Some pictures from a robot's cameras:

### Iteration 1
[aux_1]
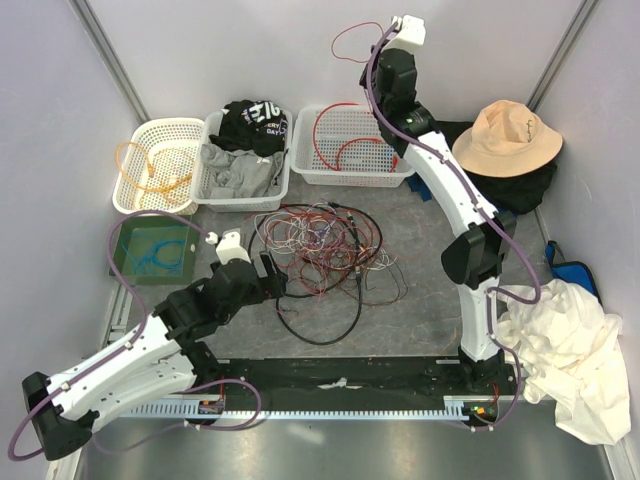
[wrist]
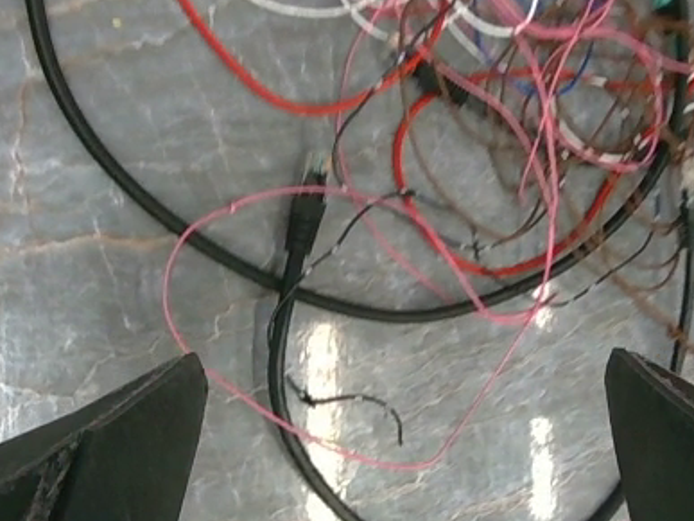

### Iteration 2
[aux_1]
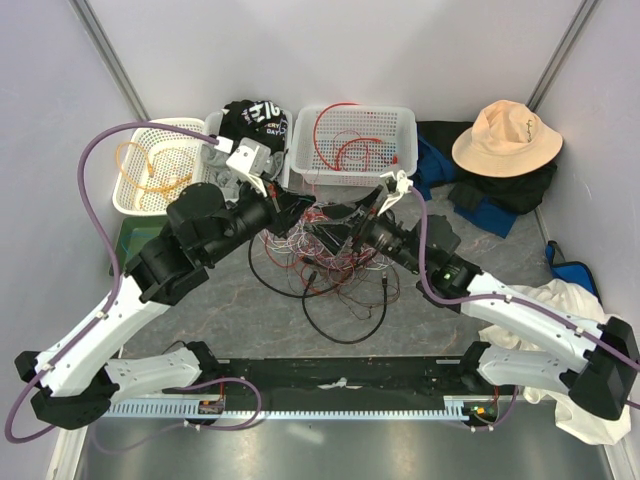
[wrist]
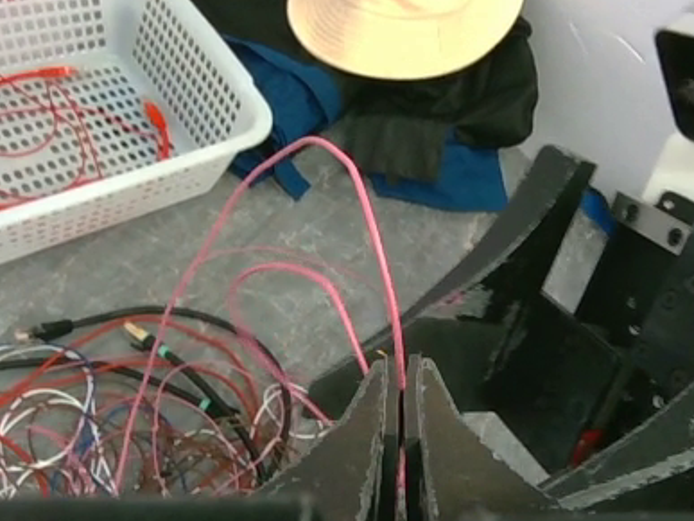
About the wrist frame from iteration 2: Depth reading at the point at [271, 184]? about 71.6 centimetres
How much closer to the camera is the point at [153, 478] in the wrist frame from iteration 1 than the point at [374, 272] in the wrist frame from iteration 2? 56.4 centimetres
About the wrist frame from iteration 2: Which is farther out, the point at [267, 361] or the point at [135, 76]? the point at [135, 76]
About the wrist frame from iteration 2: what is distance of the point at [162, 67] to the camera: about 69.7 centimetres
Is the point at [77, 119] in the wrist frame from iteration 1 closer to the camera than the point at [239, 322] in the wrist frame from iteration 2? yes
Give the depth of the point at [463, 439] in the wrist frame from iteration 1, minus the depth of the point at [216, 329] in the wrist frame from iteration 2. -29.0 centimetres
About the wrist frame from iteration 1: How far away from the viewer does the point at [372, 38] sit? about 30.7 centimetres
